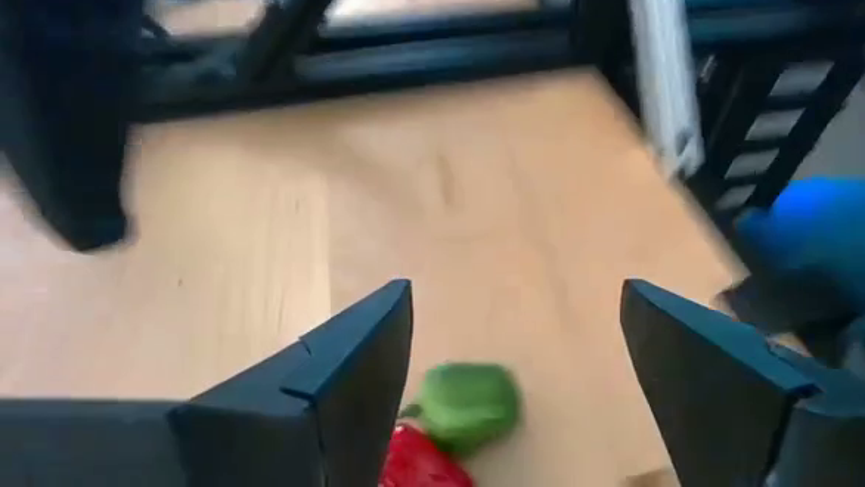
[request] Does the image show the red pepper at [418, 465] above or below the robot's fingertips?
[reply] Below.
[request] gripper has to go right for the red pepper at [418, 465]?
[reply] No.
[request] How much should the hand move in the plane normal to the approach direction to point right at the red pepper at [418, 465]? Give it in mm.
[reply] 28 left, 62 down
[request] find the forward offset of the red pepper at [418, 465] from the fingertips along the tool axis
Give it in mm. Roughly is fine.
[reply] 15
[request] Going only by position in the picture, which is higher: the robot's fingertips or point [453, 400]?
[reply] The robot's fingertips.
